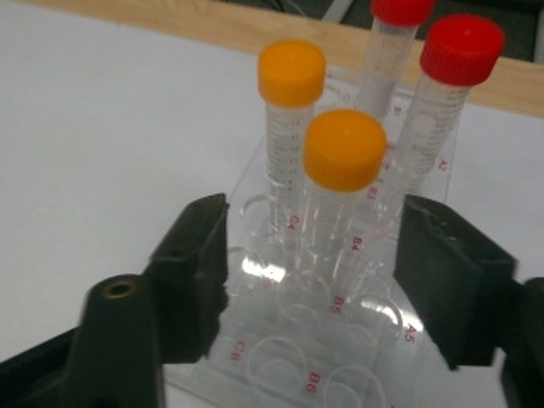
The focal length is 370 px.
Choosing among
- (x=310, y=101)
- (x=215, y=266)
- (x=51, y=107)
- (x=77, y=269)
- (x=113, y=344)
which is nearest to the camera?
(x=113, y=344)

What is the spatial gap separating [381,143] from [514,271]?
41 millimetres

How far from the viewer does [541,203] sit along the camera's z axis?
221mm

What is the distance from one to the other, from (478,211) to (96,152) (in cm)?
24.9

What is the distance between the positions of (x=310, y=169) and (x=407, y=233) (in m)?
0.03

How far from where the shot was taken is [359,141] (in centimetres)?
9.0

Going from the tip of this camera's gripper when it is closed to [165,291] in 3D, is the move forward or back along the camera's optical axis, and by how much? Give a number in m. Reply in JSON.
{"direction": "back", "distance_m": 0.042}

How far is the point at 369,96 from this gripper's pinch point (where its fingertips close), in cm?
7.7

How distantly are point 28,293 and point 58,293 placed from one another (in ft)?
0.06

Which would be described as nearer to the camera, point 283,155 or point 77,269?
point 283,155

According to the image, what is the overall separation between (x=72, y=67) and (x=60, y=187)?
4.95 inches

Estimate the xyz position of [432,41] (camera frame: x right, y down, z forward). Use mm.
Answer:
(47, -47, 107)

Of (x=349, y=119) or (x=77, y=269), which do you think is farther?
(x=77, y=269)

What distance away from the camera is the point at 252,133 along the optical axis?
0.26 meters

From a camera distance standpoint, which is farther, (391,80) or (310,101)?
(391,80)

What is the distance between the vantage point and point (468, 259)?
6.9 centimetres

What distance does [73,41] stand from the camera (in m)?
0.32

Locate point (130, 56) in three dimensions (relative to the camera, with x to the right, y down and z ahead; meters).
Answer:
(-0.119, -0.123, 0.309)

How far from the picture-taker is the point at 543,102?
295 mm

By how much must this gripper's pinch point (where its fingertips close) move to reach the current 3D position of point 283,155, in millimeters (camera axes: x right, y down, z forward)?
(-6, -24, 22)

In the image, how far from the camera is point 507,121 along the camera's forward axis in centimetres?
25.9

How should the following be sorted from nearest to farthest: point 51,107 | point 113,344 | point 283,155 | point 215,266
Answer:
point 113,344 → point 215,266 → point 283,155 → point 51,107

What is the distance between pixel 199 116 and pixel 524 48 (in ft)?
4.83

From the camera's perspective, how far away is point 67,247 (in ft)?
0.70

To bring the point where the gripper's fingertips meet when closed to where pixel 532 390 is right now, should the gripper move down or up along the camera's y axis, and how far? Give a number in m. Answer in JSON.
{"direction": "down", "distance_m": 0.024}

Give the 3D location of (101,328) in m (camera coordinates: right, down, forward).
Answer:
(-0.027, 0.019, 0.057)

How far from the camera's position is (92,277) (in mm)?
202
